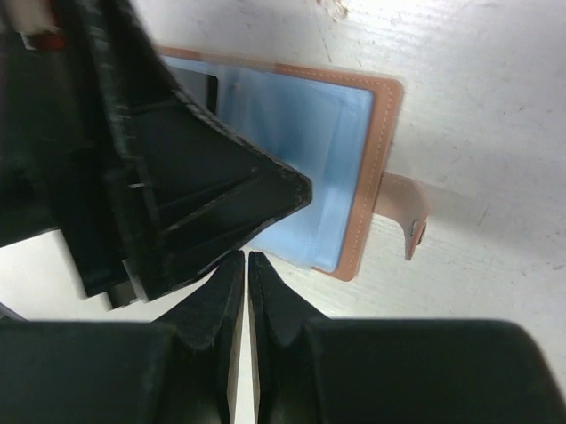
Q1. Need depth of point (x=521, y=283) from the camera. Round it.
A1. Looks like 18 centimetres.

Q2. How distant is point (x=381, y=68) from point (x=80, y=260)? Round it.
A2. approx 14 centimetres

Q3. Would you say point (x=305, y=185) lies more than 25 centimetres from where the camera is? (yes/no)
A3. No

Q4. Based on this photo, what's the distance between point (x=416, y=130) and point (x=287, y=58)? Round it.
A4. roughly 7 centimetres

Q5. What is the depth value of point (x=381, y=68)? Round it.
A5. 17 centimetres, roughly.

